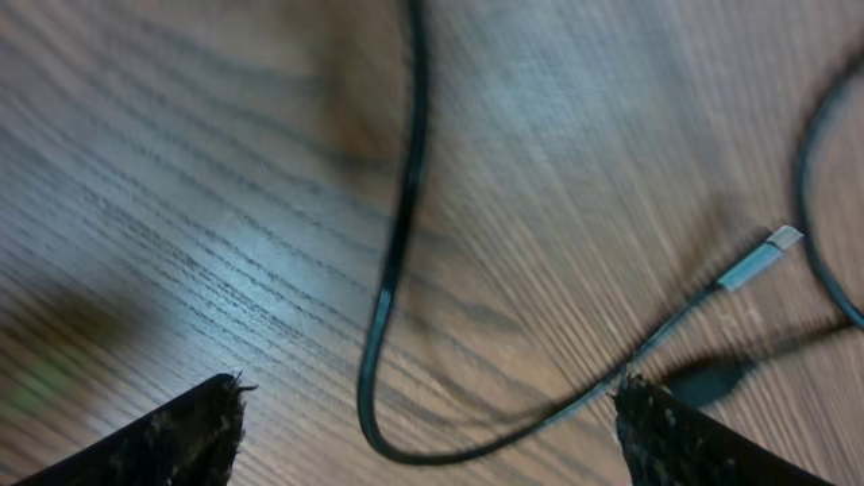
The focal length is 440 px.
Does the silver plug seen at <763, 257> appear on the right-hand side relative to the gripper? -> yes
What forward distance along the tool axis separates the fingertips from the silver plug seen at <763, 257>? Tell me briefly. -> 79 mm in the pointing direction.
